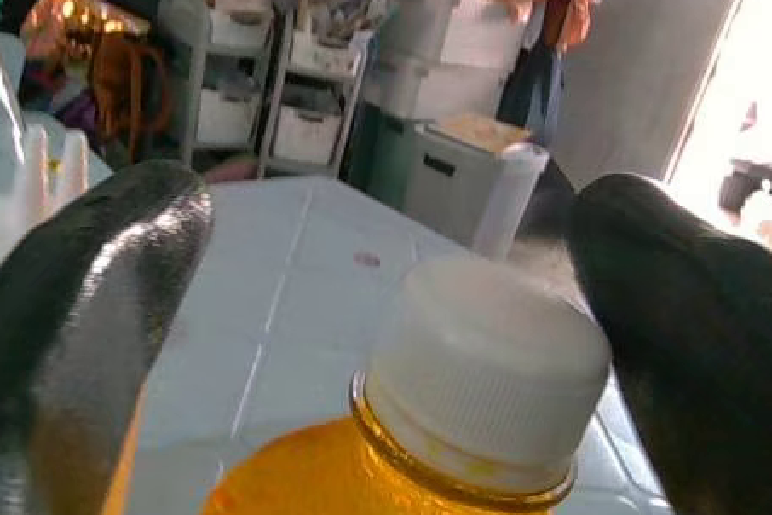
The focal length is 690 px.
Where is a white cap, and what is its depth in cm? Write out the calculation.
Location: (489, 370)
Opposite edges: (386, 332), (588, 418)
Apparent span = sqrt((588 - 386)^2 + (418 - 332)^2) = 220 px
True span: about 2.5 cm
Distance from the camera = focal length * true span / apparent span = 690 * 2.5 / 220 = 7.8 cm
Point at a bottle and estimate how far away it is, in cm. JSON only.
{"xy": [430, 486], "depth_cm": 8.1}
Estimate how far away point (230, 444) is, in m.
0.34
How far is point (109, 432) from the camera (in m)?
0.07
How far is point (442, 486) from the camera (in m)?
0.08
